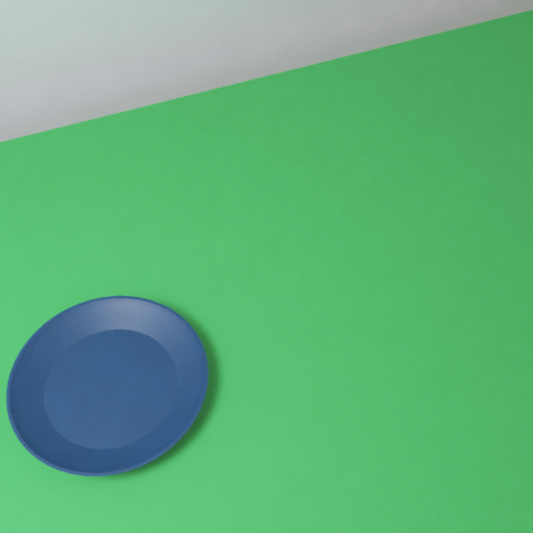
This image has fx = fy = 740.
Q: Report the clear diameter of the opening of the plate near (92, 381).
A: 8.1 in
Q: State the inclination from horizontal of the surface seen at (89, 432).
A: 0°
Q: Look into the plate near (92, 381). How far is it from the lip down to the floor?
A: 0.7 in
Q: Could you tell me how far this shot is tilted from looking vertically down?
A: 36°
